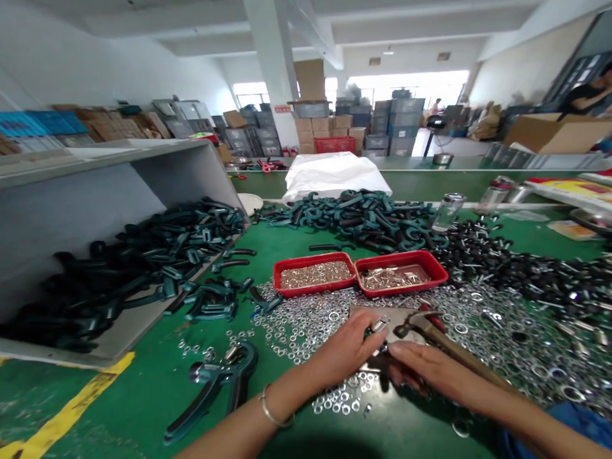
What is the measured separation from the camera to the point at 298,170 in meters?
0.955

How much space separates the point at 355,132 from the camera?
13.348 feet

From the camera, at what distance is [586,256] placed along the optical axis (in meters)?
0.464

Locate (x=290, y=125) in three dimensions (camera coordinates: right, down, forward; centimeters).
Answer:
(-25.0, -259.0, 393.9)

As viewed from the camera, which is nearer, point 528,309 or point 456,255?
point 528,309

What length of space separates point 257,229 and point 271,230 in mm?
59

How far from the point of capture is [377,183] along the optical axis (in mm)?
856

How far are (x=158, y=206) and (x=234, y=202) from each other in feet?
0.724

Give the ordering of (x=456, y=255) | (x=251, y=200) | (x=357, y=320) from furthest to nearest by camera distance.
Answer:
(x=251, y=200), (x=456, y=255), (x=357, y=320)

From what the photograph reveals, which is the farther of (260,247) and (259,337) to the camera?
(260,247)

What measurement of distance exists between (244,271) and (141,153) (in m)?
0.422

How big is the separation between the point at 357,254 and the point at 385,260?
0.128m

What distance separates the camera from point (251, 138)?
15.641 ft

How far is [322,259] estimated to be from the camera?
21.58 inches

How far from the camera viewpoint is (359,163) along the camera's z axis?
3.013 feet

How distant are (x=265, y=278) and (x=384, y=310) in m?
0.340

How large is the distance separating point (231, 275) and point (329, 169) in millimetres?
695

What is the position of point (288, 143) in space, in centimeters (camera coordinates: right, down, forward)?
(-33.8, -248.8, 455.1)

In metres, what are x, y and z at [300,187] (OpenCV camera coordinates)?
(-0.017, -0.222, 0.817)

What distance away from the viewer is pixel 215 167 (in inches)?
26.12

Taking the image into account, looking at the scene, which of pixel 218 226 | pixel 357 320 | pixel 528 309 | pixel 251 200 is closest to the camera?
pixel 357 320

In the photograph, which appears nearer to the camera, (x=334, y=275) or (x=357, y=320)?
(x=357, y=320)

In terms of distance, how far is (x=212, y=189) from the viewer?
75.1cm
